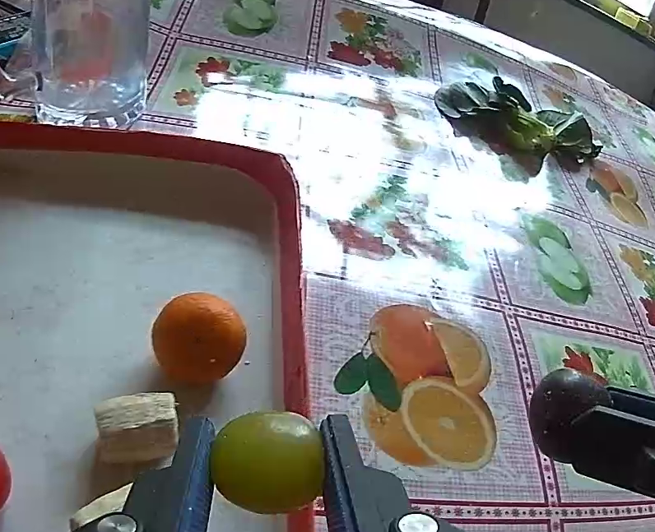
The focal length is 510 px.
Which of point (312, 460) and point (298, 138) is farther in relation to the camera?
point (298, 138)

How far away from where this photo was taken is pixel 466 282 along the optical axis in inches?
11.28

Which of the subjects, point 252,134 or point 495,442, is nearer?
point 495,442

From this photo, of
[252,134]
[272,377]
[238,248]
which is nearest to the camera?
[272,377]

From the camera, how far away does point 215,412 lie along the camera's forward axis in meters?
0.186

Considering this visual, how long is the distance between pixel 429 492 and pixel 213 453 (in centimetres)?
11.4

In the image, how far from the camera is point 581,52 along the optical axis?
1531mm

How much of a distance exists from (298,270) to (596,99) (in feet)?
1.770

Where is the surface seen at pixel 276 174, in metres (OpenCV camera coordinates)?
(-0.027, -0.049, 0.270)

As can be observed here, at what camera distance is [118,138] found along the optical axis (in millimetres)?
254

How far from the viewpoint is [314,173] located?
0.323 m

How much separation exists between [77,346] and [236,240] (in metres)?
0.099

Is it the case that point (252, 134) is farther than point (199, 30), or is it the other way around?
point (199, 30)

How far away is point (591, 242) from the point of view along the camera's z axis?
14.40 inches

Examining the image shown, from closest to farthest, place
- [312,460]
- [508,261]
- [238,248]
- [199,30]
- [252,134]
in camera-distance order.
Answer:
[312,460], [238,248], [508,261], [252,134], [199,30]

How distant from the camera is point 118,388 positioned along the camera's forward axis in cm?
18.1

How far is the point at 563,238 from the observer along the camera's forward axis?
0.355 meters

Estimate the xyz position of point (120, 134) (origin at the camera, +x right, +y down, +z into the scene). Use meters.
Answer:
(-0.110, -0.073, 0.253)

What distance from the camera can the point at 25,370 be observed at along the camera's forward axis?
0.569 feet

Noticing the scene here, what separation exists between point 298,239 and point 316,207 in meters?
0.075

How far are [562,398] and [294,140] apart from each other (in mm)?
267

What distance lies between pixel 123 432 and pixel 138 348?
0.175 feet

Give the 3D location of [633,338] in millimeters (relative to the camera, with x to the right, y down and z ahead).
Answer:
(210, 45, 298)
